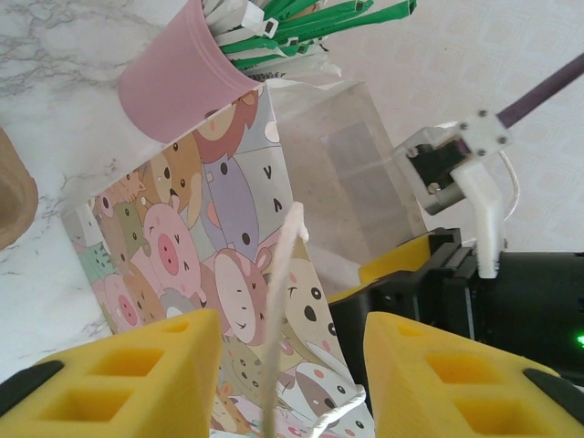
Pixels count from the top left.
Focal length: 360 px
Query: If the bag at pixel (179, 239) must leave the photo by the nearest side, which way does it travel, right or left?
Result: Left.
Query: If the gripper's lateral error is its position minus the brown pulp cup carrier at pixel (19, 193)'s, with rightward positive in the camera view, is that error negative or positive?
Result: Positive.
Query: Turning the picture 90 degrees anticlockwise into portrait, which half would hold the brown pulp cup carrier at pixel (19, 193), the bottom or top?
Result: Bottom.
